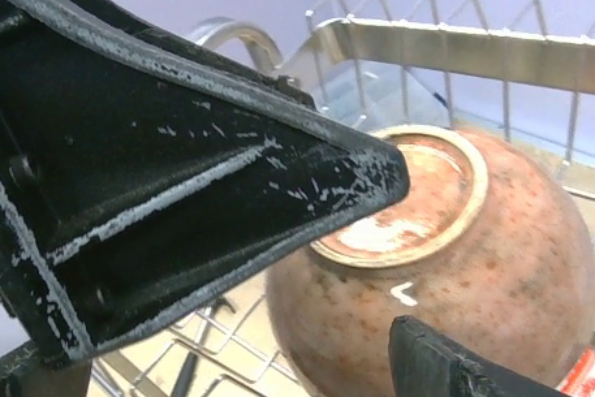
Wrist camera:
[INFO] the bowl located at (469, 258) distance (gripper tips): 7 cm
